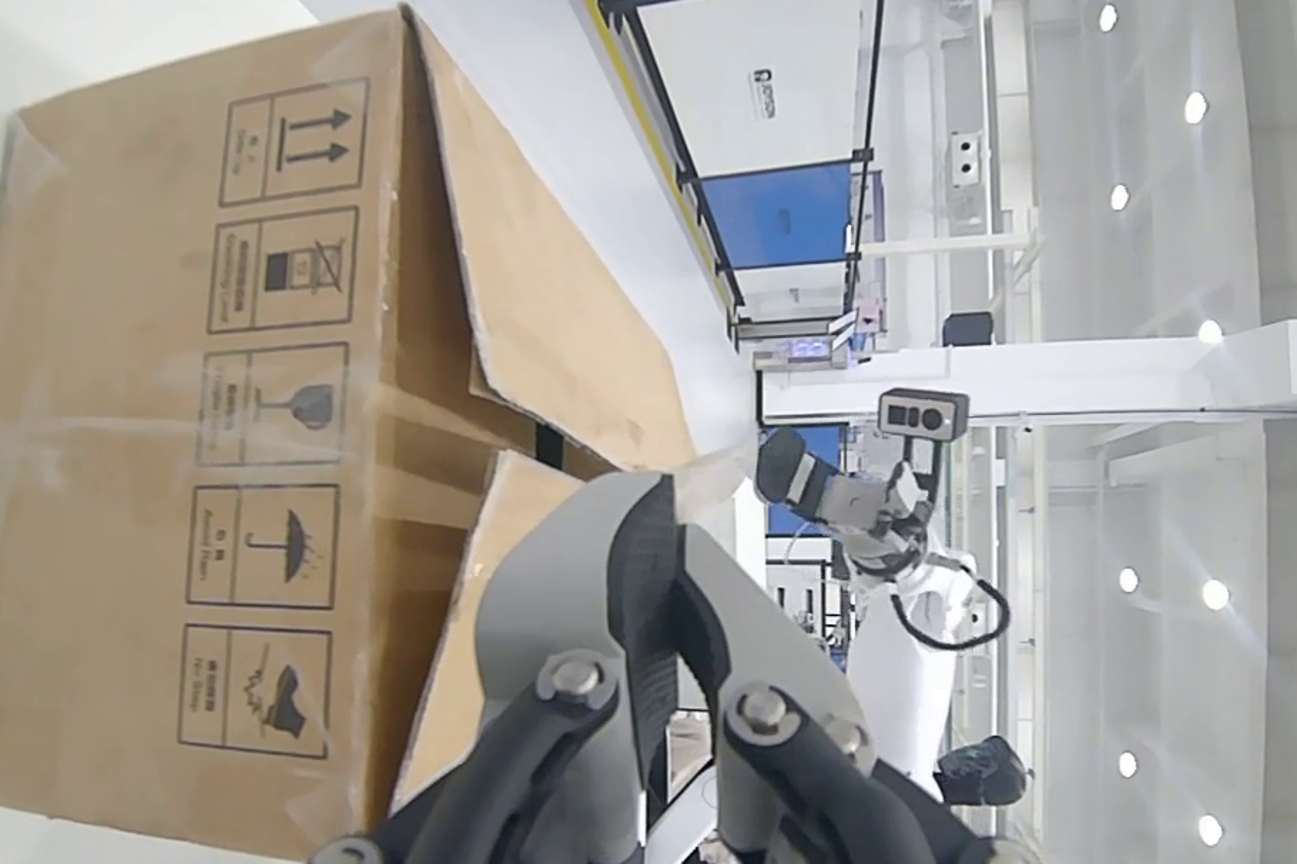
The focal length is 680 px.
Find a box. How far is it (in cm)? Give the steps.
Pixel: (295, 318)
Endpoints: (273, 853), (387, 14)
Apparent size = √((387 - 273)² + (853 - 14)²) = 847 px
Physical size ≈ 23.2 cm
Distance = focal length · physical size / apparent size = 680 · 23.2 / 847 = 18.6 cm
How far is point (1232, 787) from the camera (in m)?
4.67
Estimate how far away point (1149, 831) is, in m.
5.63
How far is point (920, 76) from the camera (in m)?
5.34
